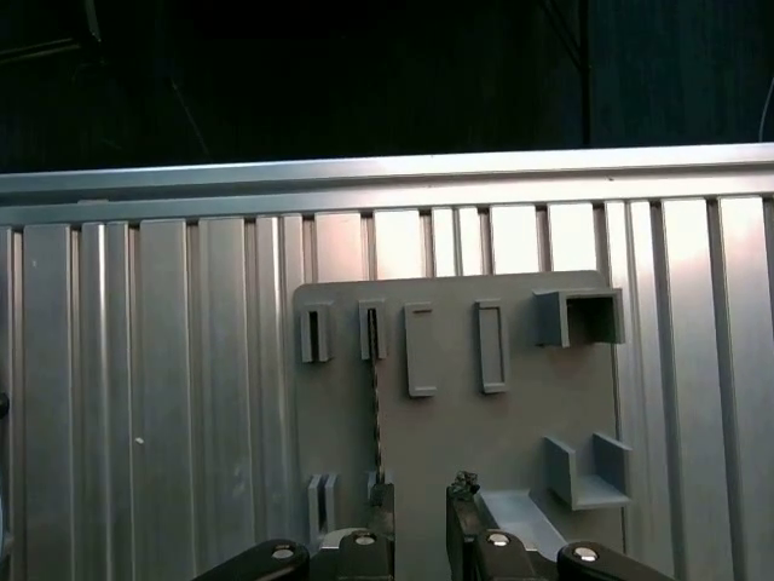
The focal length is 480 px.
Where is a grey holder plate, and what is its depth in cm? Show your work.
Position in the image: (477, 398)
Opposite edges: (299, 435), (614, 419)
Size in the image = sqrt((614 - 299)^2 + (435 - 419)^2) = 315 px
Physical size ≈ 20.7 cm
Depth = focal length * physical size / size in the image = 480 * 20.7 / 315 = 31.5 cm
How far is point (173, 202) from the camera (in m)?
0.325
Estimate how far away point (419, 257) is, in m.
0.325
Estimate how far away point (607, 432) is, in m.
0.312
